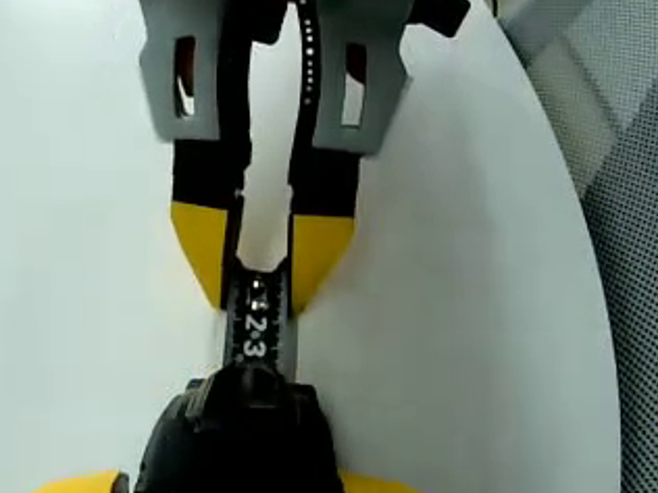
How far away does the point at x=390, y=184 sit from the point where this was shot? Give it in cm. 22.4 cm.
How much distance separates the camera from the blade located at x=255, y=325? Give it in cm. 16.9 cm.
Give me the range from the camera to the point at x=517, y=425. Give it in cm. 17.5 cm.
Not the pixel distance, the real one: how far is the blade located at x=255, y=325 from the point at x=311, y=69? Give it in cm. 9.8 cm.
So how far is the point at x=486, y=390 from the point at x=390, y=184? Give it in cm. 11.0 cm.
Taking 8 cm as the threshold, is the point at x=96, y=292 beyond it from the camera? Yes.
Can you tell how far the point at x=311, y=69 is from the camera? Give it in cm. 13.1 cm.
